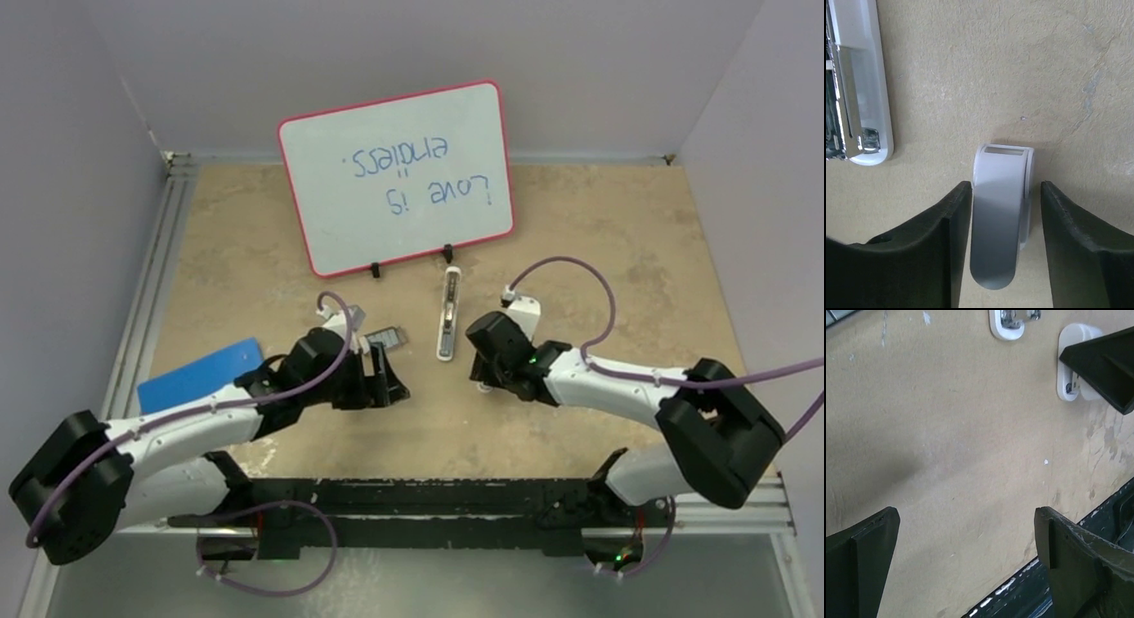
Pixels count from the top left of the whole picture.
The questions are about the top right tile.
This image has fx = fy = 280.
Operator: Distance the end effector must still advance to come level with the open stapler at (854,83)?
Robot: 3.2 centimeters
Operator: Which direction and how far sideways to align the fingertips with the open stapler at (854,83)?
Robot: 7.4 centimeters left
